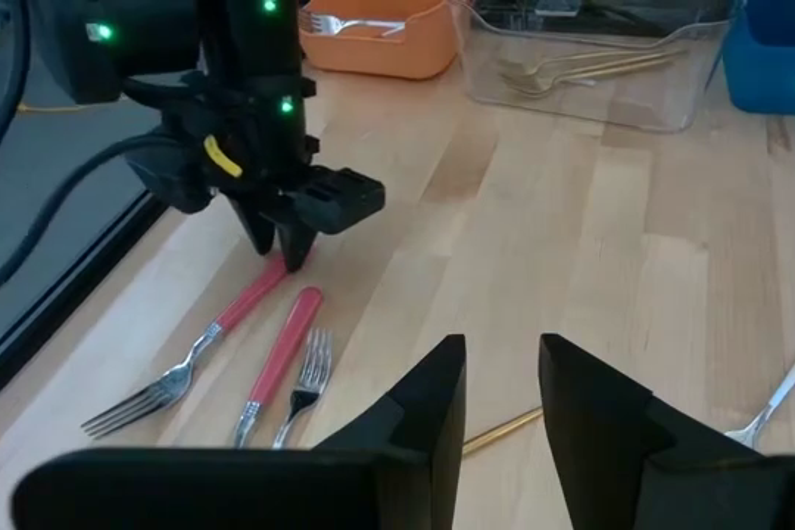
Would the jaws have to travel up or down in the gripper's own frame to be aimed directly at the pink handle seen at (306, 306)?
Down.
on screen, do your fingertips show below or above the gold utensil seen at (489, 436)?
Above.
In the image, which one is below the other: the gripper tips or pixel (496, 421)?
Pixel (496, 421).
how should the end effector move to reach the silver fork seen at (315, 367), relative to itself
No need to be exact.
Left 11 cm, down 12 cm and forward 19 cm.
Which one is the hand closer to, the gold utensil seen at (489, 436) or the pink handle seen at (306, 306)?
The gold utensil.
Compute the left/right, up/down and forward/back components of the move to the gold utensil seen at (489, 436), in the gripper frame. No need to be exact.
Right 1 cm, down 14 cm and forward 14 cm.
